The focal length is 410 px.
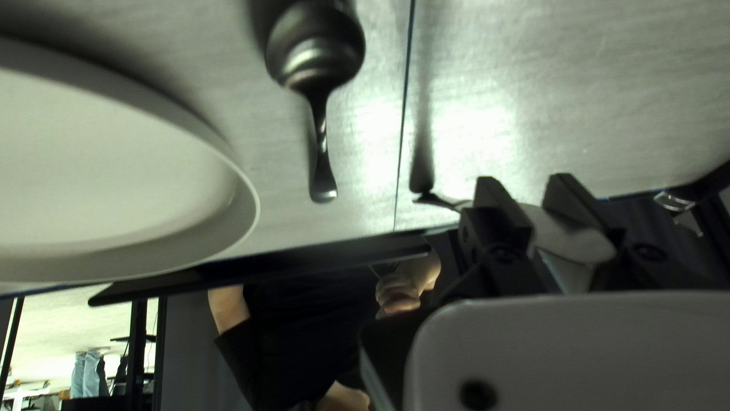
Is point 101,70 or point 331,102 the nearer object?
point 101,70

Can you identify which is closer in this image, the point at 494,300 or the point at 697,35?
the point at 494,300

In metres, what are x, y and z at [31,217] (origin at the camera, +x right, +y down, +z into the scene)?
(-0.213, 0.009, 0.264)

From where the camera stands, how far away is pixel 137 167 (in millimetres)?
235

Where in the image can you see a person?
[305,327]

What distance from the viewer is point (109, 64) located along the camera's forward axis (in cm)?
16.8

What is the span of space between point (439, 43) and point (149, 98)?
0.131 meters

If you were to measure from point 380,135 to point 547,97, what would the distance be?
3.95 inches

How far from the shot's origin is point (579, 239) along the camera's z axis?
0.131m

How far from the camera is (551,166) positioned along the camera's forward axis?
1.072 feet

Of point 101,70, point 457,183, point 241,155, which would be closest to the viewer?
point 101,70

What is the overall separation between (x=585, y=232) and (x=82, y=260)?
1.157ft

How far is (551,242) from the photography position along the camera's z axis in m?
0.149

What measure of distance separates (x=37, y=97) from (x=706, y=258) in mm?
555

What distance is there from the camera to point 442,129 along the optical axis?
252mm

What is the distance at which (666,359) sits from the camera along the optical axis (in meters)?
0.071

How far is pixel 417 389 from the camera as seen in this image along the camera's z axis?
2.85 inches

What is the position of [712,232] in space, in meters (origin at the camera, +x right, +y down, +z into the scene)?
(0.343, 0.028, 0.397)
